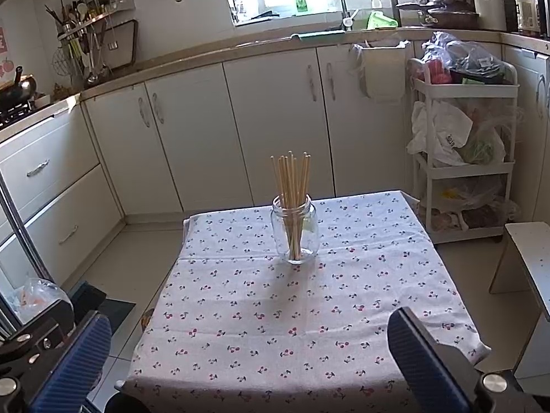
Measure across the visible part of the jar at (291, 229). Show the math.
Actual span ≈ 8.3 cm
Opposite edges: (273, 232), (317, 227)
Apparent span = √((317 − 273)² + (232 − 227)²) = 44 px
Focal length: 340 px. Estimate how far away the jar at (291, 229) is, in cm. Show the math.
Distance from the camera = focal length × actual span / apparent span = 340 × 8.3 / 44 = 64.1 cm
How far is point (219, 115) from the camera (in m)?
1.377
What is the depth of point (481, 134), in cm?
91.4
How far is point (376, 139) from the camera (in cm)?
125.9
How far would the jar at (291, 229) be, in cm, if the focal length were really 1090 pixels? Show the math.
Distance from the camera = focal length × actual span / apparent span = 1090 × 8.3 / 44 = 205.6 cm
